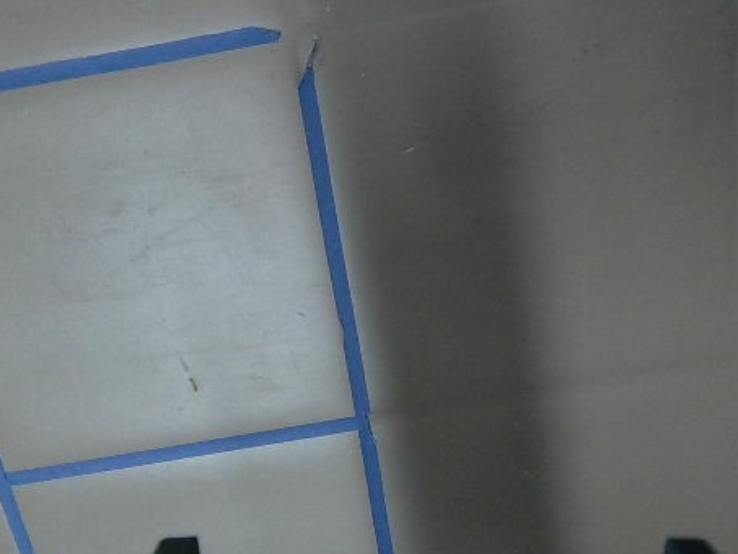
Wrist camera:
1. what depth is the spot at pixel x=30, y=261 at
A. 22 cm B. 44 cm
B
2. what depth is the spot at pixel x=667, y=51 at
A. 42 cm B. 20 cm
A
3. what depth is the spot at pixel x=315, y=354 at
A. 27 cm B. 46 cm C. 80 cm
B
